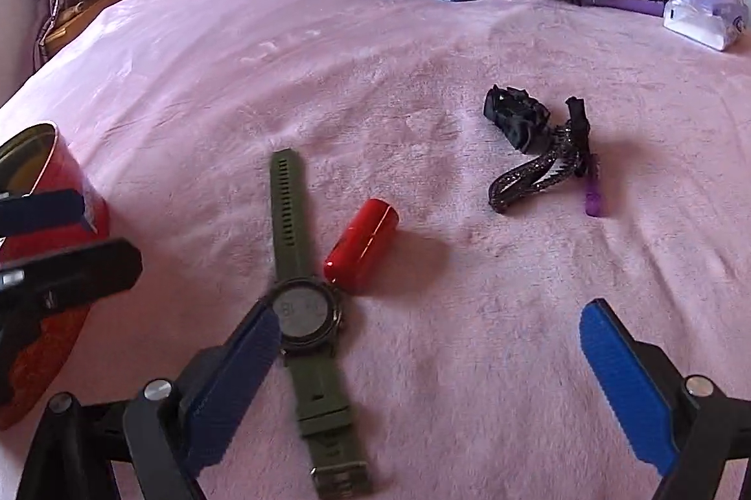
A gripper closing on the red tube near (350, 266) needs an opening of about 2.5 cm.
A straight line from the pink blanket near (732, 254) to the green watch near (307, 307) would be 26.5 cm long.
